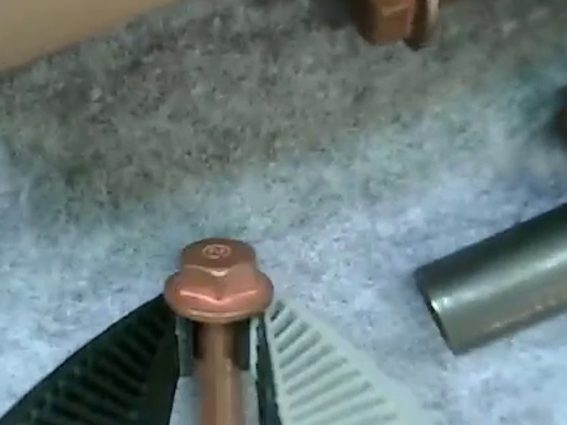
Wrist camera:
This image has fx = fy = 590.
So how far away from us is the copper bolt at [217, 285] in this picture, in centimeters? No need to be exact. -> 10 centimeters
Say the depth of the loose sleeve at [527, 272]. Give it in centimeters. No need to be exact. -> 10 centimeters
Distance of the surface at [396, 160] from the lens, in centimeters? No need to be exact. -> 11 centimeters
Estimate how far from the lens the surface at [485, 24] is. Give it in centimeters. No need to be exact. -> 11 centimeters
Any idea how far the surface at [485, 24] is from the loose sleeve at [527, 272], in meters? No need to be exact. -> 0.04 meters
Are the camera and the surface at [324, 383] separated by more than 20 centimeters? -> no
